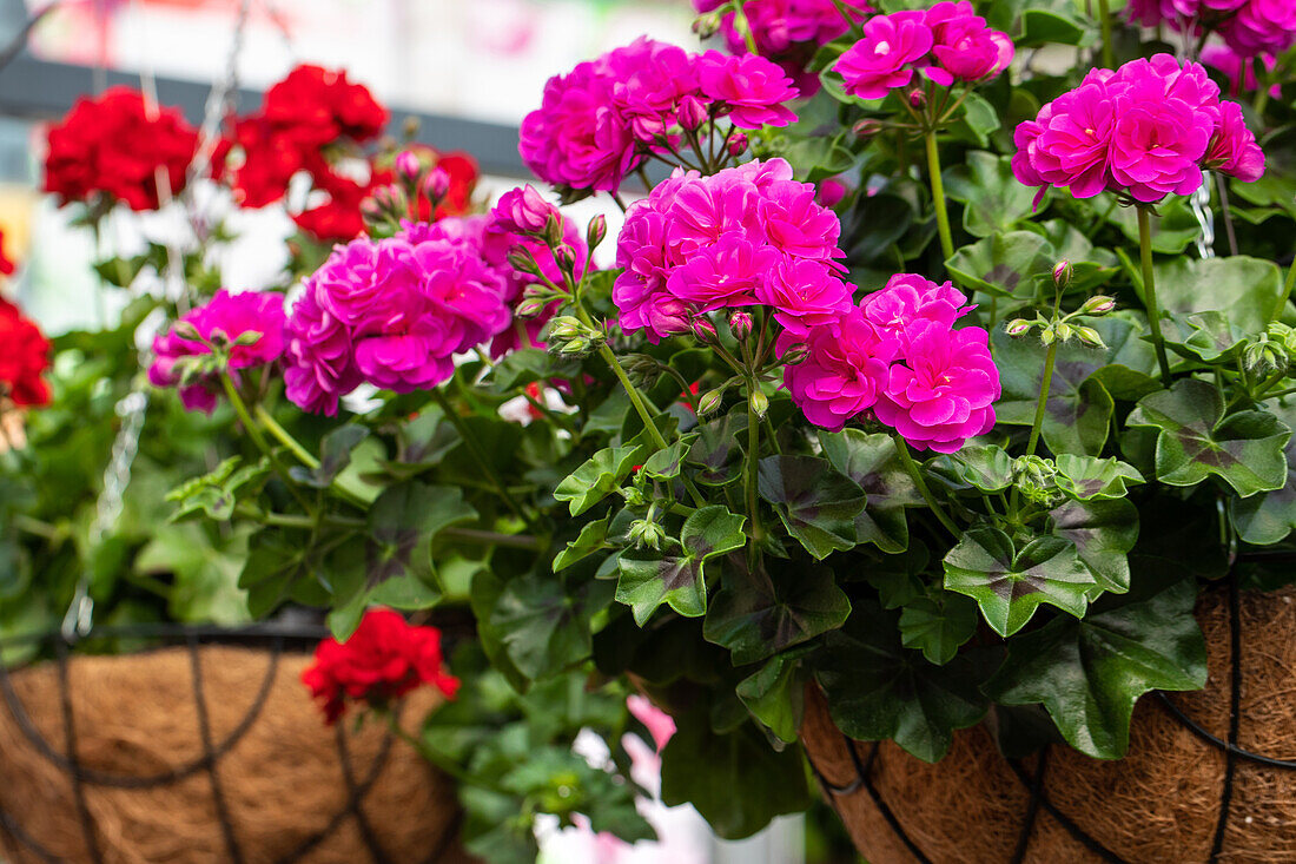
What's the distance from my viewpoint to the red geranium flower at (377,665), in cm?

~93.2 cm

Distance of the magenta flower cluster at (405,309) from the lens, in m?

~0.671 m

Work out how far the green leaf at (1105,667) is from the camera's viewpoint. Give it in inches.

~24.3 in

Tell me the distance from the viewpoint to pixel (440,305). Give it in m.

~0.670 m

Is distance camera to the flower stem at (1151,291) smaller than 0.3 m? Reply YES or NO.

NO

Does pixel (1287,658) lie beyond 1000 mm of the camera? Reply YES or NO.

NO

